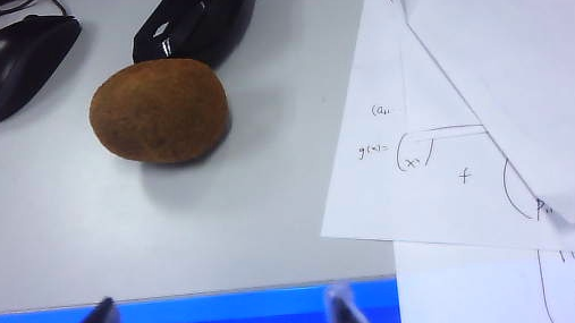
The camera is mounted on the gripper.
Prompt: 30 cm forward along the gripper axis — would that still leave it short of the papers seen at 492,60?
A: Yes
B: No
Response: B

Prompt: If you want to line up with the papers seen at 492,60, is it a left or a right move?
A: left
B: right
Response: B

